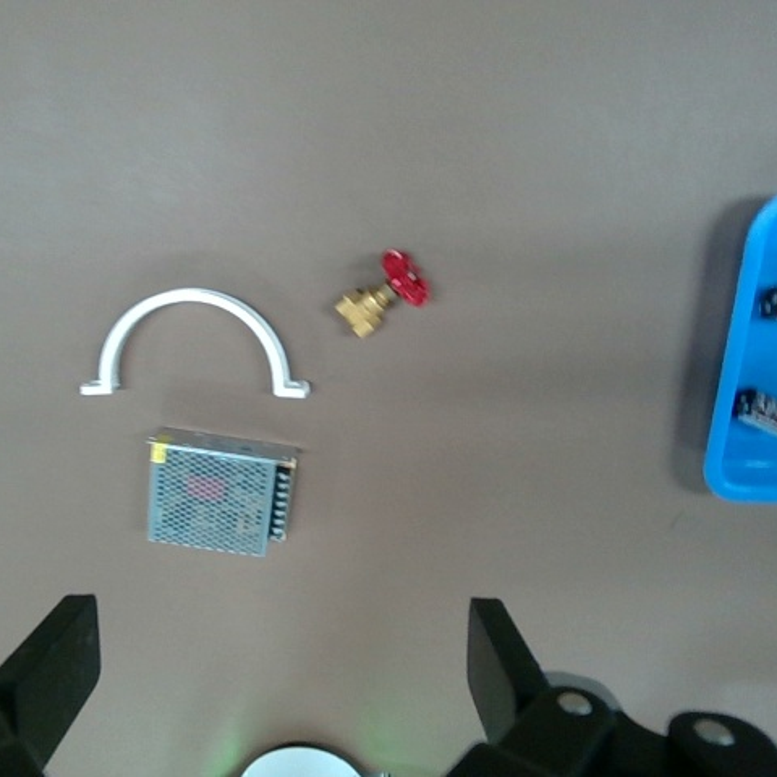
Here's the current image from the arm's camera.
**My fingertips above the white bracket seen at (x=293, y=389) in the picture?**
No.

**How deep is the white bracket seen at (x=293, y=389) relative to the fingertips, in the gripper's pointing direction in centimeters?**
38.5 cm.

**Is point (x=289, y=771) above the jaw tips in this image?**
No.

